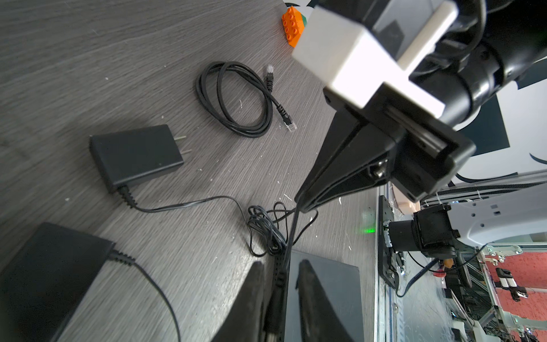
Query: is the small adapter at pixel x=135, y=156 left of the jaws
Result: Yes.
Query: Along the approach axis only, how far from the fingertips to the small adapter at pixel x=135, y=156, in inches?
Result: 2.6 in.
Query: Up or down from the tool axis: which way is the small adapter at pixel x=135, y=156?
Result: Up.
